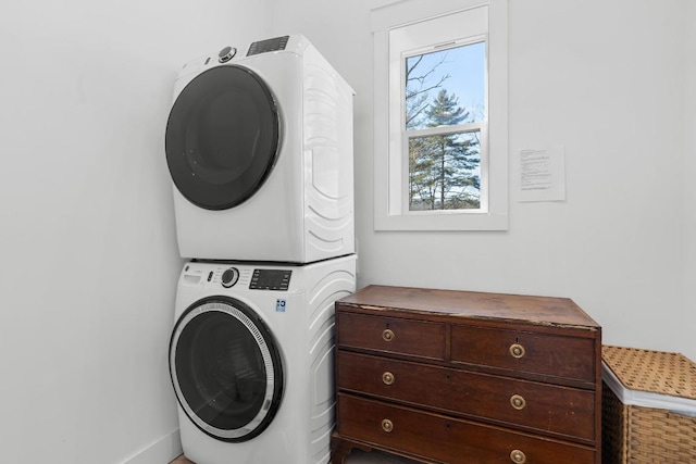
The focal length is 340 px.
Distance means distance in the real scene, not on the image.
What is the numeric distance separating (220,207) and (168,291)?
549 mm

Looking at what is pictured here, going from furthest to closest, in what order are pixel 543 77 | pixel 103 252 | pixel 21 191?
pixel 543 77
pixel 103 252
pixel 21 191

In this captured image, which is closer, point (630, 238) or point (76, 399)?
point (76, 399)

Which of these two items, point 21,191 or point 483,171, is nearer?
point 21,191

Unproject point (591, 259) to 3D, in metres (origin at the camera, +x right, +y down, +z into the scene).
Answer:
(1.18, 0.13, 1.63)

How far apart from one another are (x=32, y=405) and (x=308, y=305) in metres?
0.96

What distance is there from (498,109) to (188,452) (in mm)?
2234

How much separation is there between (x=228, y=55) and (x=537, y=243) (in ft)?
5.61

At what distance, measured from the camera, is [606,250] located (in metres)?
1.61

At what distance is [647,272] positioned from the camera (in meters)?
1.54

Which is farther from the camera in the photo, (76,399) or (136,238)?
(136,238)

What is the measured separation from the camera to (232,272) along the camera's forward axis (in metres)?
1.42

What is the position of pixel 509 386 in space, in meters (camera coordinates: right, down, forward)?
(0.59, 0.56, 1.22)

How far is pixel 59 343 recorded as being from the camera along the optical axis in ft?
3.92

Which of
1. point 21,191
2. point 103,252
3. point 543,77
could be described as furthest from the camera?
point 543,77

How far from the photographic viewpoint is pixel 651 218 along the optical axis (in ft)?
5.03

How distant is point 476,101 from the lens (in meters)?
2.00

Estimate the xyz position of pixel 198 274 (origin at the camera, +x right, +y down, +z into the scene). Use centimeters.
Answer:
(-66, 19, 149)

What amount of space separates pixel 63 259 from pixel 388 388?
133 cm

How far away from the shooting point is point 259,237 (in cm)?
137

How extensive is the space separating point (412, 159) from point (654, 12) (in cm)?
127

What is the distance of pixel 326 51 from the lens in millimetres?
2207

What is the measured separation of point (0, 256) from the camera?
1051 mm
